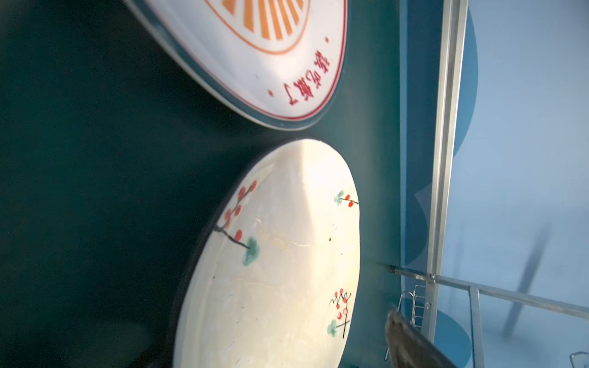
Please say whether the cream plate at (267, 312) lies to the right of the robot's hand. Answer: no
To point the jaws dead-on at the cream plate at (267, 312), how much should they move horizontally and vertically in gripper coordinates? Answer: left: 1.5 centimeters, down: 3.2 centimeters
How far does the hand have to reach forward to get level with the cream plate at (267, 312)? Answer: 2.5 centimeters
